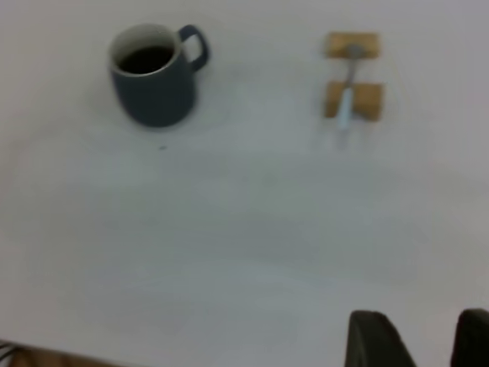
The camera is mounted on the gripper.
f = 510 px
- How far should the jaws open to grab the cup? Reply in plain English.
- Best guess: 93 millimeters.
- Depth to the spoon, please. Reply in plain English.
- Roughly 572 millimeters.
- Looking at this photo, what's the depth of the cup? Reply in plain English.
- That's 538 millimeters.
